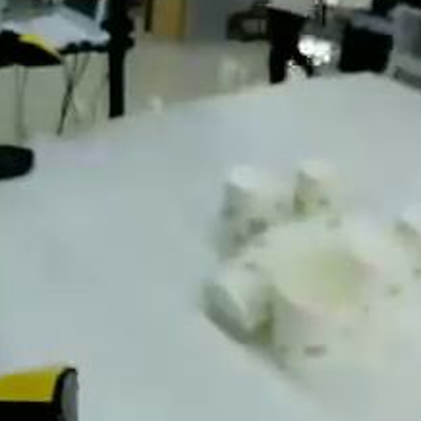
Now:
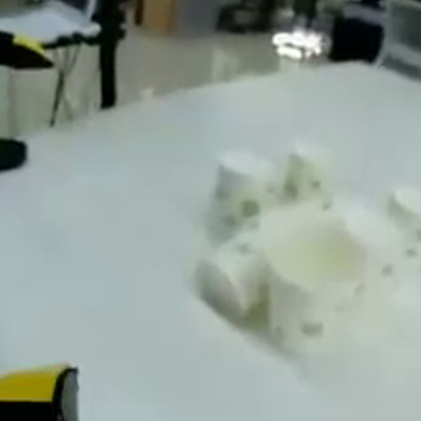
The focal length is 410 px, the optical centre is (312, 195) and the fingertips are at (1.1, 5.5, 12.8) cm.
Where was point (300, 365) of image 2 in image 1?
[304, 384]
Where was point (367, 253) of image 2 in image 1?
[374, 274]
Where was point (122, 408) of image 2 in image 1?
[125, 417]
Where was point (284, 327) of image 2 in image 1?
[289, 346]
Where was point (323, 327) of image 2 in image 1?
[328, 347]
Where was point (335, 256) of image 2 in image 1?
[341, 276]
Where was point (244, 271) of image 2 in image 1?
[249, 290]
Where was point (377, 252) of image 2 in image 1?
[384, 272]
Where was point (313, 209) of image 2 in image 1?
[321, 227]
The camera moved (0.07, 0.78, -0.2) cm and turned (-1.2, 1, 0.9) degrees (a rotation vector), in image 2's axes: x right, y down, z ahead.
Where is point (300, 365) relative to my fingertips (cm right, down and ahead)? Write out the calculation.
Match in image 1: (304, 384)
Lens distortion: too large to triangulate
Estimated depth ≈ 28.7 cm
Right of the camera ≈ -0.9 cm
Down from the camera ≈ 12.7 cm
Offset = (right, down, depth) - fingertips = (-0.9, 12.7, 28.7) - (1.1, 5.5, 12.8) = (-2.0, 7.2, 15.9) cm
Between the fingers? no
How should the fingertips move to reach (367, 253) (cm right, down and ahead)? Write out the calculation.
Match in image 1: (374, 274)
Lens distortion: small
Corrected for the turn = (374, 274) rotated by (1.2, -1, -0.9) degrees = (368, 264)
Shift in y = 264 - 253 = 11 px
Pixels from centre = 264 - 195 = 69 px
Depth = (focal length · move down - pixels from centre · move ahead) / shift = (410 · 0.78 - 69 · (-0.2)) / 11 = (319.8 - (-13.8)) / 11 = 333.6 / 11 = 30.3 cm
Right of the camera = (x - centre x) · depth / focal length = (367 - 312) · 30.3 / 410 = 4.1 cm
Down from the camera = (y - centre y) · depth / focal length = (253 - 195) · 30.3 / 410 = 4.3 cm
Offset = (right, down, depth) - fingertips = (4.1, 4.3, 30.3) - (1.1, 5.5, 12.8) = (3.0, -1.2, 17.5) cm
Between the fingers? no
